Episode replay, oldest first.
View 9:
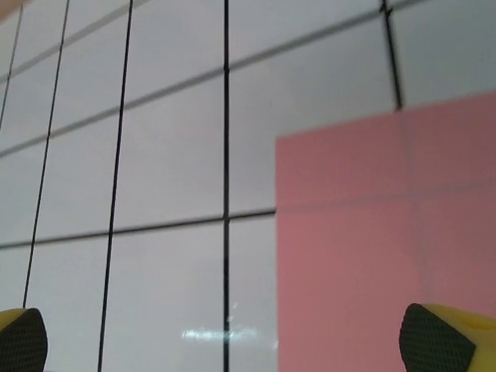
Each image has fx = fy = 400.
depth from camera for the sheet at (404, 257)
Roughly 17.2 centimeters
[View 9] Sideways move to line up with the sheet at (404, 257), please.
8.1 centimeters to the right
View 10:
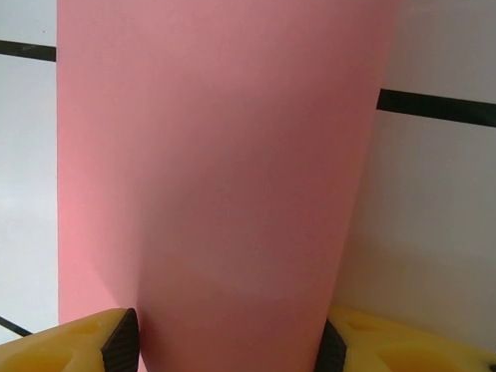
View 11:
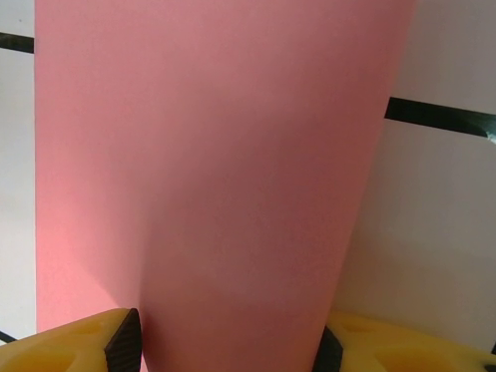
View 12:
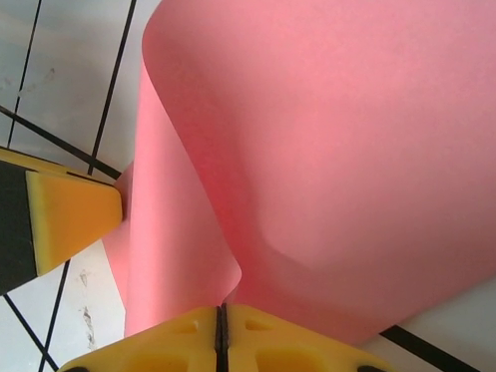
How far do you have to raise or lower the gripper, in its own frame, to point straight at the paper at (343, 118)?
4.1 centimeters up
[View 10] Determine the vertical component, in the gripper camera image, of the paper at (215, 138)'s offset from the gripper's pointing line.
4.3 centimeters up
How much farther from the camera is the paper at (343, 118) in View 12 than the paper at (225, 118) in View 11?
2.9 centimeters
